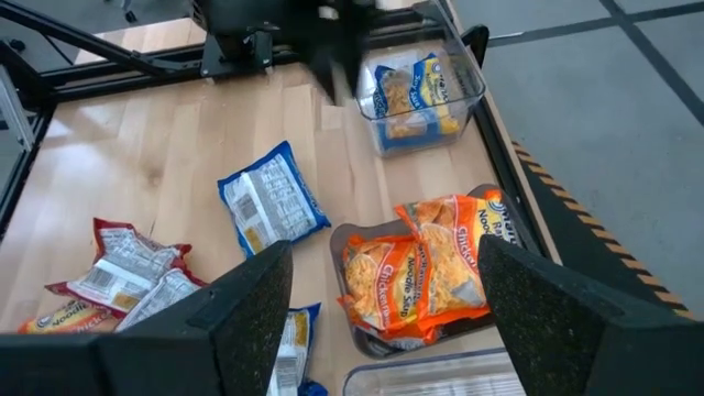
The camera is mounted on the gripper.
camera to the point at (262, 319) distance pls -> The depth is 8.0 cm.
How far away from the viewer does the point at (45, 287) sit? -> Somewhere near 42.5 cm.
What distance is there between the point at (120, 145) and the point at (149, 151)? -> Roughly 5.7 cm.
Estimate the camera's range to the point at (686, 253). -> It's roughly 118.5 cm from the lens.
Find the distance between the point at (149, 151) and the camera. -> About 57.1 cm.
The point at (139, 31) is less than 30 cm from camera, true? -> No
